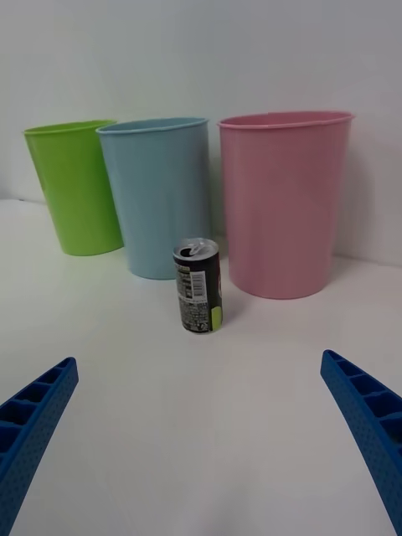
Given that the pink bin at (282, 188) won't move, must the light blue bin at (159, 182) go left or right to reach it? -> right
Fingers open to 0.08 metres. Is the pink bin at (282, 188) too wide for them? Write 1 for yes and 0 for no. -> 1
Is the light blue bin at (159, 182) less wide than 0.3 metres? Write 1 for yes and 0 for no. -> 1
